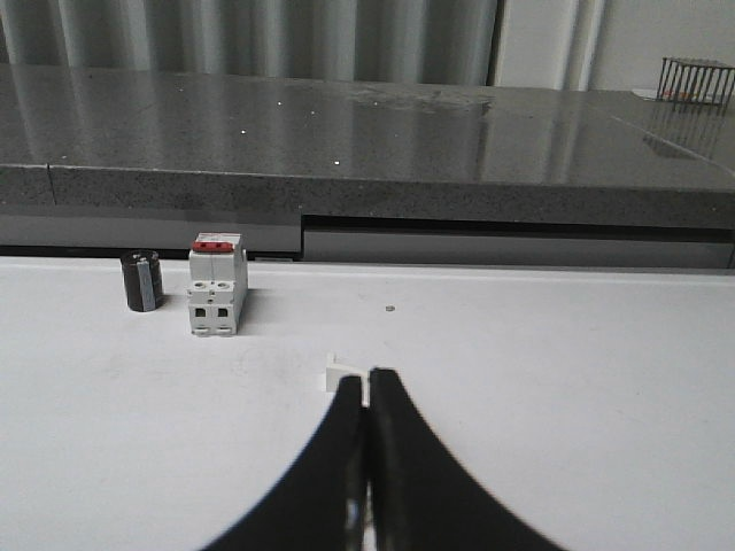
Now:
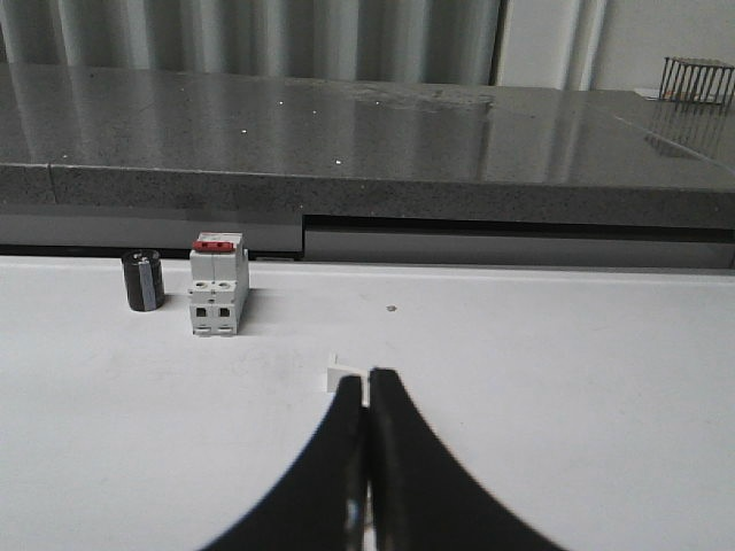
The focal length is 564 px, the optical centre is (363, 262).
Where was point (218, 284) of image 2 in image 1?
[217, 284]
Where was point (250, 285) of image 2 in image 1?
[249, 285]
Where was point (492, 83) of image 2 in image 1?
[490, 83]
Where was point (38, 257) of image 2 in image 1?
[37, 258]
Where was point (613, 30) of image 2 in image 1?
[612, 31]
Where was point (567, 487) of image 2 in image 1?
[565, 486]
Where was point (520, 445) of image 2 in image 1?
[518, 445]
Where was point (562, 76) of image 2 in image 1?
[560, 76]
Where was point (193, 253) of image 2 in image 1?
[192, 253]
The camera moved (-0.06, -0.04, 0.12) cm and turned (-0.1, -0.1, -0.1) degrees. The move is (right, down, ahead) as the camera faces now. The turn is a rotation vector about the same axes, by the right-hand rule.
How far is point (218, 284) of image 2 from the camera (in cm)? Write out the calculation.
Same point in image 1: (217, 284)
Lens distortion: small
Without the rotation = (217, 284) rotated by (0.1, 0.1, 0.1) degrees = (218, 283)
Disparity in y = 283 - 284 = -1 px, too small to triangulate
Depth by eye ~ 45.1 cm
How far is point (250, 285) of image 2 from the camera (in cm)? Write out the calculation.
Same point in image 1: (249, 285)
Lens distortion: small
Without the rotation = (249, 285) rotated by (0.1, 0.1, 0.1) degrees = (250, 284)
Disparity in y = 284 - 285 = -1 px, too small to triangulate
Depth by eye ~ 53.5 cm
